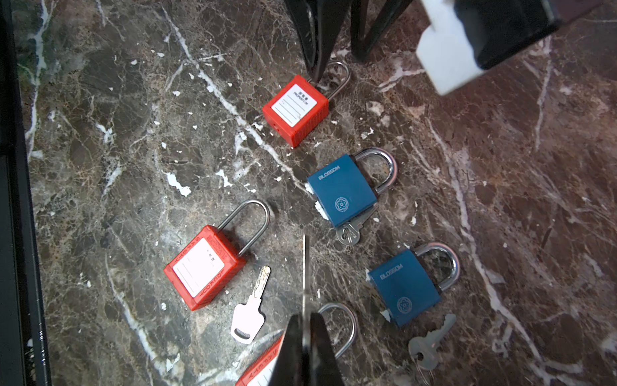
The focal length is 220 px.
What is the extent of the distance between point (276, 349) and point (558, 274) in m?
0.207

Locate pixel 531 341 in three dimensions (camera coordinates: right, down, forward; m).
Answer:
(0.153, 0.095, 0.156)

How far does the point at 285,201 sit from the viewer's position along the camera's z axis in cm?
19.3

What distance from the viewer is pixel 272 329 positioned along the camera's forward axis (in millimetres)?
169

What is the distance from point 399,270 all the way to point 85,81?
361 mm

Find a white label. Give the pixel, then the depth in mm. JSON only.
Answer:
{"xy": [294, 103], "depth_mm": 194}

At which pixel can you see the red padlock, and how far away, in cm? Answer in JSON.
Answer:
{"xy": [298, 126], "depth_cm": 18.9}

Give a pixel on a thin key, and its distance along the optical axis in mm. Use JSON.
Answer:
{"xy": [303, 267], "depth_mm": 176}

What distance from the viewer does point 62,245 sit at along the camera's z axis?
0.645 ft

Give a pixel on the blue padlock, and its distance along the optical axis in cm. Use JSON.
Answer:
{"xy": [343, 193], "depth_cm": 17.5}

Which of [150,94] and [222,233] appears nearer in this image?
[222,233]

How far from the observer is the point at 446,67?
102 millimetres

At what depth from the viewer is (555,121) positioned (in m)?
0.195

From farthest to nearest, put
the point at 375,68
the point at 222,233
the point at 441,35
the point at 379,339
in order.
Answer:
the point at 375,68 → the point at 222,233 → the point at 379,339 → the point at 441,35

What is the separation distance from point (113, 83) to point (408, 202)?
32.0 centimetres

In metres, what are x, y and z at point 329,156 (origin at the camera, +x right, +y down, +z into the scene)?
(0.018, -0.030, 0.201)

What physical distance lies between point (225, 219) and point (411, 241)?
155mm

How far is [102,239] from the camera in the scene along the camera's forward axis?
0.196 meters

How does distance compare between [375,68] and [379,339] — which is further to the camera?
[375,68]

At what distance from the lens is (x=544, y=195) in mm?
180

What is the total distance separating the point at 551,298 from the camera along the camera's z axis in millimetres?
162
